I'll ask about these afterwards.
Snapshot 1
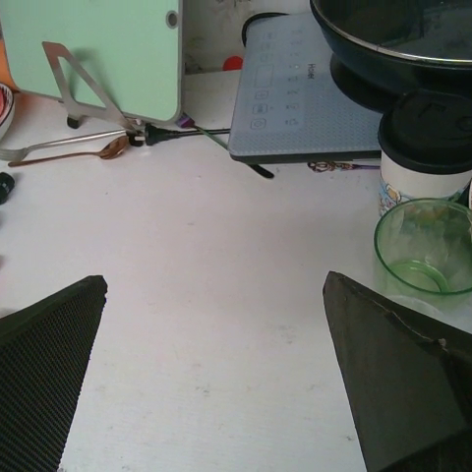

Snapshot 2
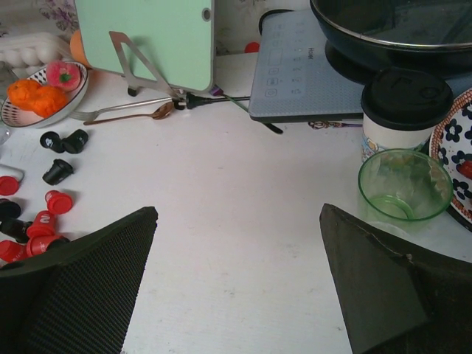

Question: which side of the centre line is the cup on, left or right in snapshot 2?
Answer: right

